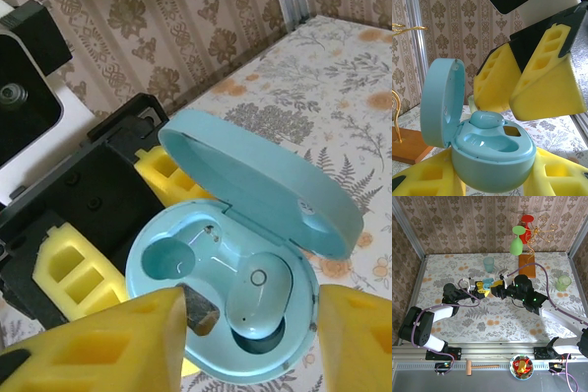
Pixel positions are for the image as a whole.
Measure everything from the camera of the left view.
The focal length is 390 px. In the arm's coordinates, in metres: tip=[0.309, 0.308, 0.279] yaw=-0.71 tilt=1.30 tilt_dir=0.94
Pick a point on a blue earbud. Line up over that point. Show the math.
Blue earbud: pixel (259, 301)
Spot straight below the gripper: (258, 315)
Error right in the image ≈ 0.000 m
Error up in the image ≈ 0.003 m
Image right, in the arm's axes = (cos(yaw), sin(yaw)) = (cos(-0.71), sin(-0.71)) = (0.758, -0.652)
Image up, in the arm's axes = (-sin(yaw), cos(yaw)) = (0.652, 0.758)
Move = error right * image right + error up * image up = 0.000 * (0.758, -0.652) + 0.003 * (0.652, 0.758) = (0.002, 0.002) m
Goal = tip + move = (0.309, 0.308) + (0.002, 0.002) = (0.311, 0.310) m
Length of the move = sqrt(0.002^2 + 0.002^2) = 0.003 m
Lined up before the move (within 0.02 m)? 0.003 < 0.02, so yes
